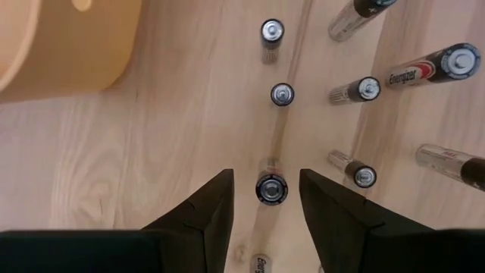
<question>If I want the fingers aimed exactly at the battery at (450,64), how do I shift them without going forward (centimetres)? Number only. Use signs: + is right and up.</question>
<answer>[6.9, 5.0]</answer>
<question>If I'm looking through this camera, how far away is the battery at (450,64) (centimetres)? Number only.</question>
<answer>9.4</answer>
